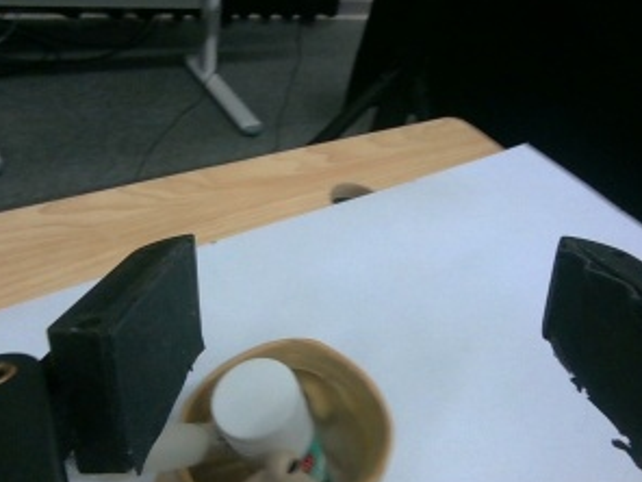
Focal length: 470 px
Query: Depth-wise, which is further back, pixel (42,259) or pixel (20,74)?
Result: Pixel (20,74)
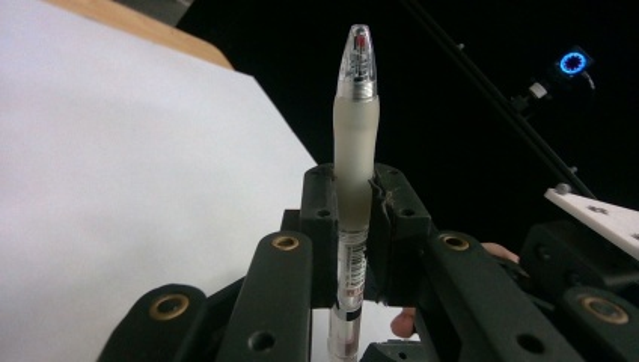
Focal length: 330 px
Query: Depth-wise, which is further back, pixel (534,165) or pixel (351,55)?
Result: Pixel (534,165)
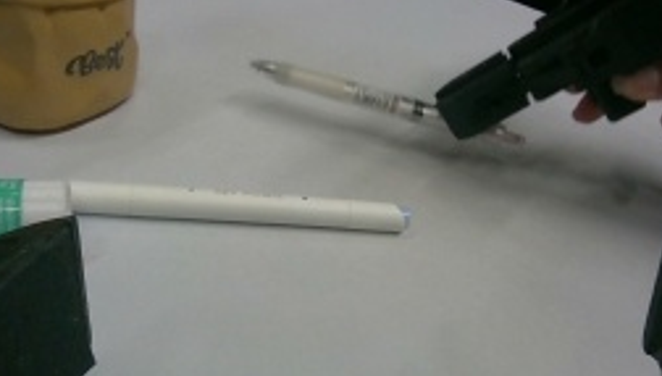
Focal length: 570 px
Query: Depth-wise, which is further back, pixel (164,88) or pixel (153,140)?
Result: Pixel (164,88)
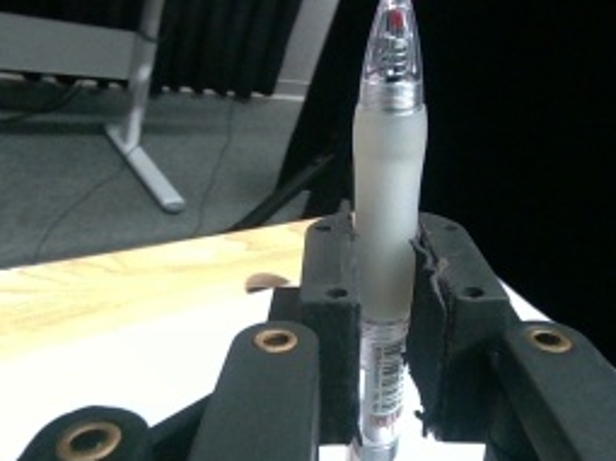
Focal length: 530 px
Query: Depth-wise, which is further back, the pen at (385,170) or pixel (600,66)?
Result: Pixel (600,66)
